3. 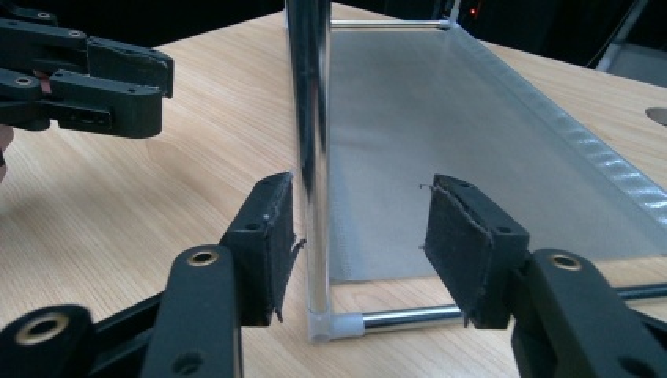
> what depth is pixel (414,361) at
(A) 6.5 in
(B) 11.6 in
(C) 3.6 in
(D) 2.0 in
(A) 6.5 in
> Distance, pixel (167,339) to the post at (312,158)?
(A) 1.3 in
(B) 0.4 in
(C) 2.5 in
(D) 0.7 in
(C) 2.5 in
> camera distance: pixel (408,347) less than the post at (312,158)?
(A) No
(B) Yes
(A) No
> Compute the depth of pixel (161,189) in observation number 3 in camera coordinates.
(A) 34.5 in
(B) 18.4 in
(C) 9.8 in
(C) 9.8 in
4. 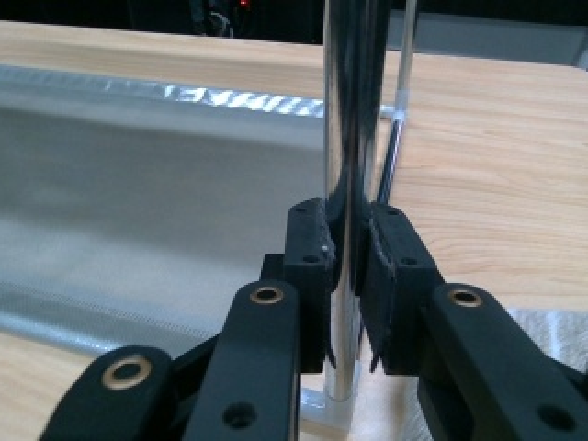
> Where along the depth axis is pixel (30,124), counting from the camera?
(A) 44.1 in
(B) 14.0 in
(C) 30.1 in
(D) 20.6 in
(B) 14.0 in
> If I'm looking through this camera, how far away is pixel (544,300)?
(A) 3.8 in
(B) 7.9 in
(B) 7.9 in
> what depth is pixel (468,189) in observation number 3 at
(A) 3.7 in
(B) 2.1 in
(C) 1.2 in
(A) 3.7 in
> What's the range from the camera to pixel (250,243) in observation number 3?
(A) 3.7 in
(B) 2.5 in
(B) 2.5 in
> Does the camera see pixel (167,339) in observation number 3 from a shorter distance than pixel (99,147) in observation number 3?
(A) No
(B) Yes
(B) Yes
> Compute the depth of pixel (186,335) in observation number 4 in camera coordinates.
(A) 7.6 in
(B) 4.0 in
(A) 7.6 in
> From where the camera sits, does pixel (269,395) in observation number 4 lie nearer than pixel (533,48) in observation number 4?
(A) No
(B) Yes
(B) Yes
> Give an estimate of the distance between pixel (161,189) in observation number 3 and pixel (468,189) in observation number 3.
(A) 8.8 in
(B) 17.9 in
(A) 8.8 in
